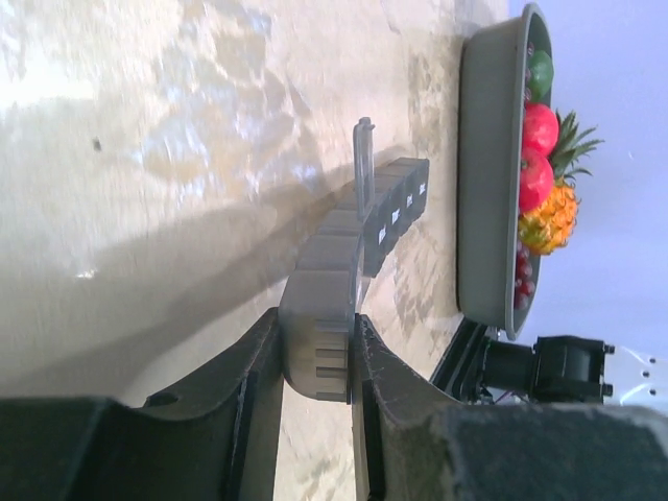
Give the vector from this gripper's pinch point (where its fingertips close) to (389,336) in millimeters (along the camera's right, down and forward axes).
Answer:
(46, 39, 163)

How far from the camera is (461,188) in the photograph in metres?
0.423

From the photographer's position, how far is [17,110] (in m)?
0.102

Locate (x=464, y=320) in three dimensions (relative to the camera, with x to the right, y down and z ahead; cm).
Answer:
(15.6, 8.4, 50.9)

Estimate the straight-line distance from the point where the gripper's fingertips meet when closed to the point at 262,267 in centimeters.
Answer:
4.8

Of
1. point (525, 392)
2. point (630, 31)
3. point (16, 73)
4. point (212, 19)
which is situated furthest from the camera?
point (630, 31)

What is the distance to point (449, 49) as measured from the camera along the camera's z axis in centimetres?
37.5

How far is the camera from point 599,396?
1.428ft

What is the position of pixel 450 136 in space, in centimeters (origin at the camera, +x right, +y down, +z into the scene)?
(10.7, -11.5, 39.6)

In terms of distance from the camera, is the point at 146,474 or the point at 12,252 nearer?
the point at 146,474

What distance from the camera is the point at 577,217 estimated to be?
68.4 cm

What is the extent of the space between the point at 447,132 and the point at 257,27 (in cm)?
25.7

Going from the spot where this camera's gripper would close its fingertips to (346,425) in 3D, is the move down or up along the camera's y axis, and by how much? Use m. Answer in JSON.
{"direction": "down", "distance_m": 0.087}

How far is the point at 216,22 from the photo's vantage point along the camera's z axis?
15.1cm

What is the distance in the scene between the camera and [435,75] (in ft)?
1.145

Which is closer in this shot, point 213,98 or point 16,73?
point 16,73

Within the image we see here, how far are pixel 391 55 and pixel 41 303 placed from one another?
25.1 centimetres

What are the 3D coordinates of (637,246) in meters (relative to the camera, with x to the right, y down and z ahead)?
(0.484, -0.011, 0.656)

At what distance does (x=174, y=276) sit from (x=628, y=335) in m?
0.818

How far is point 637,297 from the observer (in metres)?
0.686

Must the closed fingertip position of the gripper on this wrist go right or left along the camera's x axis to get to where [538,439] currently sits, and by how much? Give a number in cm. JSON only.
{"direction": "right", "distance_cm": 2.4}

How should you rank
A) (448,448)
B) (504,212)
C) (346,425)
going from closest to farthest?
(448,448) → (346,425) → (504,212)

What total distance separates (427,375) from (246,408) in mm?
347

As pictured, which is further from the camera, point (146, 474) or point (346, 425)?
point (346, 425)

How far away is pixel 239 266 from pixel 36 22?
0.100 metres

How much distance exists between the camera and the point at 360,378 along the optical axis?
0.087m

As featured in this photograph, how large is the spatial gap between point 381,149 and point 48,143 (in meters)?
0.201
